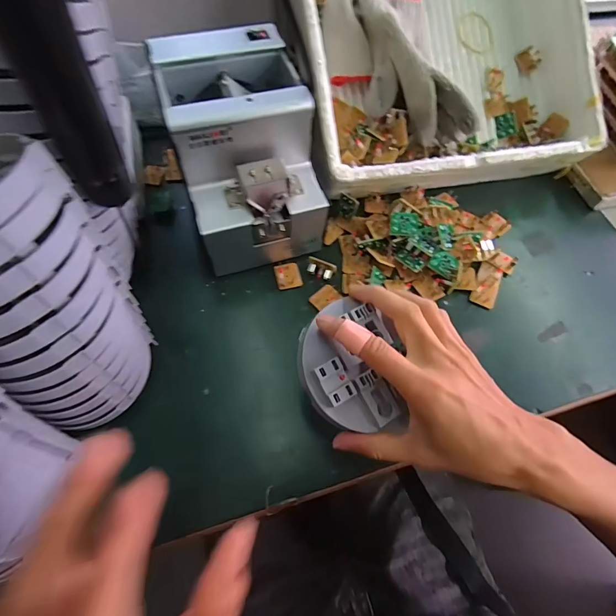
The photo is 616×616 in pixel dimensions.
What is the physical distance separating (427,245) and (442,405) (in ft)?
0.687

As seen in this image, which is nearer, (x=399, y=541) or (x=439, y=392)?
(x=439, y=392)

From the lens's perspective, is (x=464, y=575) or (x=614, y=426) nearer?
(x=464, y=575)

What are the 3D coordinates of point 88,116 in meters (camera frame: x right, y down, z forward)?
(-0.128, -0.112, 0.207)

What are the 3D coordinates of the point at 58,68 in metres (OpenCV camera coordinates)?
(-0.128, -0.123, 0.182)

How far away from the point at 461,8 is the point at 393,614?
0.722 m

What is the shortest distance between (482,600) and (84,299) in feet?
1.579

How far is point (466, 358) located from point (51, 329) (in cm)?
26.5

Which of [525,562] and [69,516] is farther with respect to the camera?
[525,562]

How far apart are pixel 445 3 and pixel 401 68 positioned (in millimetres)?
166

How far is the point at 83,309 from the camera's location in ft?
0.731

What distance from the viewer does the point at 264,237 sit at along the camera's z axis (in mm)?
349

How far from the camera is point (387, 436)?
24.9 centimetres

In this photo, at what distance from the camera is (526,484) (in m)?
0.224

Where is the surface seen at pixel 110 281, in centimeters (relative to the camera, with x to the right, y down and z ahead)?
(-13.6, -1.8, 24.3)

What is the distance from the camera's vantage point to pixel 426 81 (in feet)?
1.241

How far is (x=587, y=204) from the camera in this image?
45.4cm

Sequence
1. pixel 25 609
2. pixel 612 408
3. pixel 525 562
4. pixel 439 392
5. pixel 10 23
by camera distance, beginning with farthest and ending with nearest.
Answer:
1. pixel 525 562
2. pixel 612 408
3. pixel 439 392
4. pixel 10 23
5. pixel 25 609

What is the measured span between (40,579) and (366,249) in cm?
34.7

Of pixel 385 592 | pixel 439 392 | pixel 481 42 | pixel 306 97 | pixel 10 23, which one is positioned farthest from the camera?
pixel 481 42

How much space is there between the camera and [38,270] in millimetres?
191

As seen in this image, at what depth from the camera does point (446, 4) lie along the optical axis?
45.3cm

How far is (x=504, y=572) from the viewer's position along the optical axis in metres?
0.842
